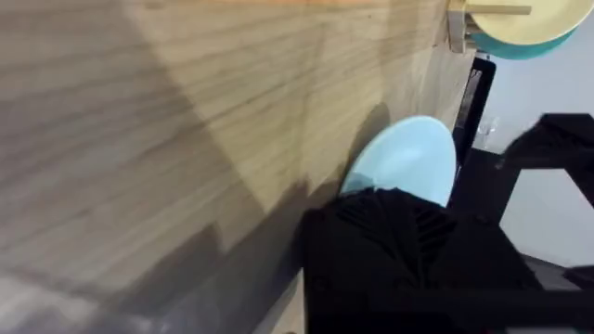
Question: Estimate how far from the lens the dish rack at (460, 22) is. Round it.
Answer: Around 0.36 metres.

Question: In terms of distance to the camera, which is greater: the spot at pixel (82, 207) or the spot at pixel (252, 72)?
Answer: The spot at pixel (252, 72) is more distant.

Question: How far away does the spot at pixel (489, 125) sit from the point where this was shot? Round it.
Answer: Around 2.34 metres.

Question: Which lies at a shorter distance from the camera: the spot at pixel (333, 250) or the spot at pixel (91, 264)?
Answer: The spot at pixel (91, 264) sits closer.

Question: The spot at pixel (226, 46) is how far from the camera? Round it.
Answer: I'd estimate 0.08 metres.

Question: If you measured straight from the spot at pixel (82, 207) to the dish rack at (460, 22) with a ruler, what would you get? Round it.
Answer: 0.40 metres or so.

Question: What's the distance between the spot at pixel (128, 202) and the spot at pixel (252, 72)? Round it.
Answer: They're about 0.05 metres apart.

